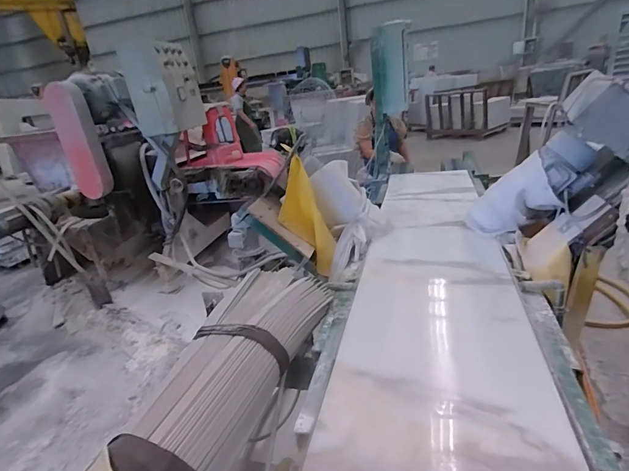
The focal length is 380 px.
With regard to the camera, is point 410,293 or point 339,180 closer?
point 410,293

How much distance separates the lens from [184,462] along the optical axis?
0.780m

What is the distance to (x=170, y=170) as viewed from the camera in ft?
8.626

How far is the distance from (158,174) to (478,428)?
2558mm

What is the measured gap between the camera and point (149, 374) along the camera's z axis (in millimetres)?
1954

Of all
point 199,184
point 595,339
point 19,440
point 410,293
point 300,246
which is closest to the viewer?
point 410,293

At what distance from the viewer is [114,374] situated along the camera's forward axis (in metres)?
2.016

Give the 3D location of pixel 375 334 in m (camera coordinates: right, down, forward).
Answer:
(0.163, 0.263, 1.014)

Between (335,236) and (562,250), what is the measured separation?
0.751 meters

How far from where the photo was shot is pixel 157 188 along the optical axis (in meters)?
2.713

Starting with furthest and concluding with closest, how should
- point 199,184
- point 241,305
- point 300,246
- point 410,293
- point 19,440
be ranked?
point 199,184 → point 19,440 → point 300,246 → point 241,305 → point 410,293

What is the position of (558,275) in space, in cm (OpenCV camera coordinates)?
(74.7, 12.1, 116.1)

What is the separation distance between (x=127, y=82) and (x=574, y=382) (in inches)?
100.98

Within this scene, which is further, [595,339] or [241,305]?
[595,339]

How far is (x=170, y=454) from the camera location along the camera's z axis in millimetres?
789

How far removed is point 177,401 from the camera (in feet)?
2.988

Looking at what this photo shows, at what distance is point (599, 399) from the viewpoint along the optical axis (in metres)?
1.519

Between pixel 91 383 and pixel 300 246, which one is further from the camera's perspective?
pixel 91 383

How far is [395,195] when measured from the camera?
195.0 centimetres

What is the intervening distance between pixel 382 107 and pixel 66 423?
7.768 feet

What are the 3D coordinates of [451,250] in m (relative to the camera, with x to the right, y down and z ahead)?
(0.487, 0.052, 1.348)

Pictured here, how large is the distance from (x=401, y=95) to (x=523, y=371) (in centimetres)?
193.9

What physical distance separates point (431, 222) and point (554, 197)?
0.442m
